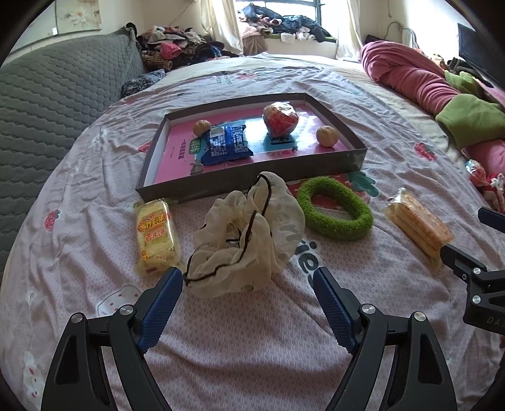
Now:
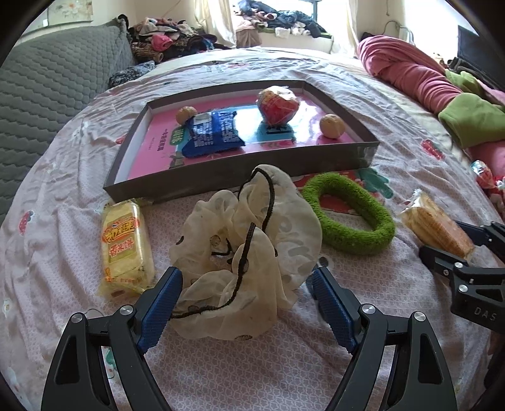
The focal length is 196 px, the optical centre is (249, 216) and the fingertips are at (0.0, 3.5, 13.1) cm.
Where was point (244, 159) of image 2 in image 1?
[252, 167]
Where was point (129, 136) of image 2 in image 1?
[152, 146]
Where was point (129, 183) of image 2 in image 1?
[157, 186]
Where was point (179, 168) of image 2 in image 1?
[199, 175]
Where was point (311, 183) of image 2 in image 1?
[305, 185]
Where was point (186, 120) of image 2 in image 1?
[202, 133]
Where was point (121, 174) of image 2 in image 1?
[148, 179]
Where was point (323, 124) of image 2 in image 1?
[319, 134]
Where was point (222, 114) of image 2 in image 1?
[233, 128]
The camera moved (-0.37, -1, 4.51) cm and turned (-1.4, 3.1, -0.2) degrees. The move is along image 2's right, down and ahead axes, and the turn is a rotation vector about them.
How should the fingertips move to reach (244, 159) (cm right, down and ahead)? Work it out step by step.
Match in image 1: (252, 167)
Lens distortion: small
Corrected for the turn = (252, 167) rotated by (1.4, -3.1, 0.2) degrees = (242, 162)
Parallax in y = 162 - 159 = 3 px, too small to triangulate
Estimated depth ~ 16.5 cm
Right of the camera ~ -0.4 cm
Down from the camera ~ -5.0 cm
Offset = (right, down, depth) - fingertips = (-0.4, -5.0, 16.5) - (0.0, 3.5, 13.1) = (-0.4, -8.5, 3.4) cm
Between the fingers? no
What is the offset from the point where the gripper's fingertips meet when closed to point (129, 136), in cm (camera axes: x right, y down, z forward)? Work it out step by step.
Match in image 1: (152, 146)
Lens distortion: too large to triangulate
Estimated depth ~ 21.8 cm
Right of the camera ~ -16.7 cm
Down from the camera ~ -11.2 cm
Offset = (right, down, depth) - fingertips = (-16.7, -11.2, 21.8) - (0.0, 3.5, 13.1) = (-16.7, -14.7, 8.7) cm
Between the fingers? no
